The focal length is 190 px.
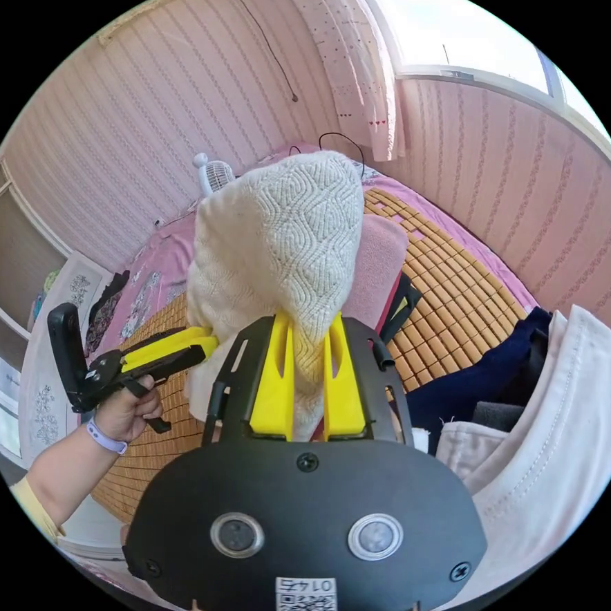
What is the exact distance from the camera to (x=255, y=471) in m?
0.04

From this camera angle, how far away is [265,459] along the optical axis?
4.3 centimetres

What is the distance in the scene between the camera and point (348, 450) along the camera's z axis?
4.5 centimetres

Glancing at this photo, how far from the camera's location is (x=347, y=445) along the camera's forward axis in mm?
47

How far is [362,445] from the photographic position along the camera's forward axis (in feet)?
0.15

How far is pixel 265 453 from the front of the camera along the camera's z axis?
4.5 cm

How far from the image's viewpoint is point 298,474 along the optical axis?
40 millimetres

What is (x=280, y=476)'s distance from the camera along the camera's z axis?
1.55 inches

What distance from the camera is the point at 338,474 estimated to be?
0.04 m

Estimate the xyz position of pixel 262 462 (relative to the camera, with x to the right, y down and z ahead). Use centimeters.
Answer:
(-1.2, 4.3, 4.3)
